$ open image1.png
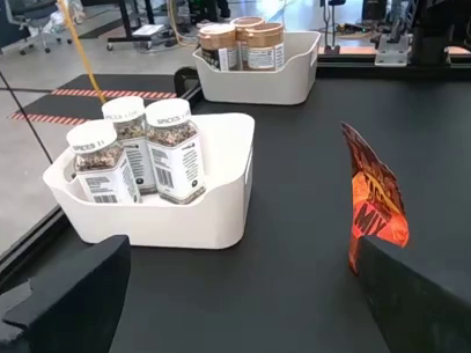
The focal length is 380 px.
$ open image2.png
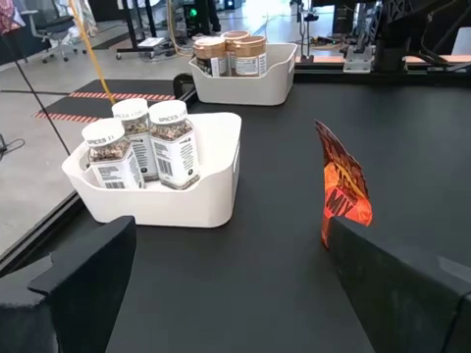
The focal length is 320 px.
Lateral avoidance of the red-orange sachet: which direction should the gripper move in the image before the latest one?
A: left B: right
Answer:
A
